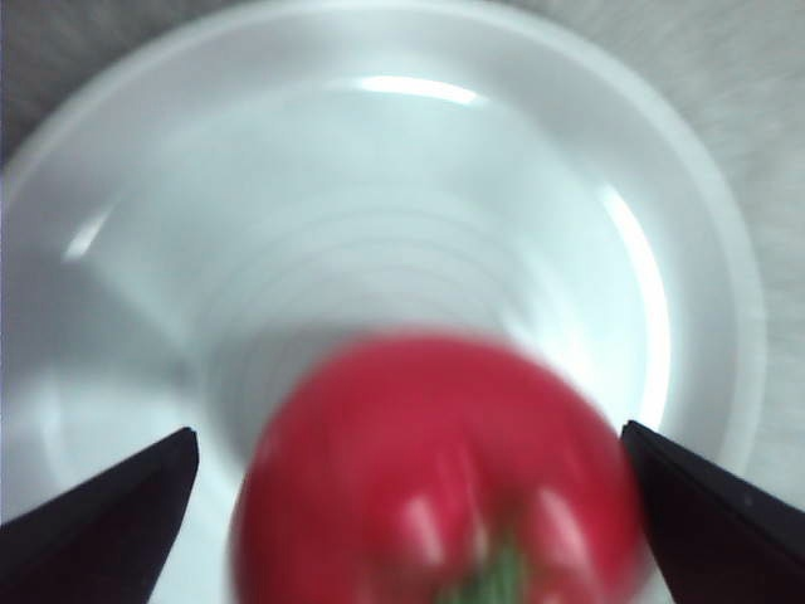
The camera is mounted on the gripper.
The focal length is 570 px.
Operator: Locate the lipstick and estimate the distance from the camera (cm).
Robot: Can't see any lipstick
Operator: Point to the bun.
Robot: Not in the image
Operator: Give a pixel on the tomato, and its distance along the optical axis in cm.
Robot: x=440, y=478, 10.3 cm
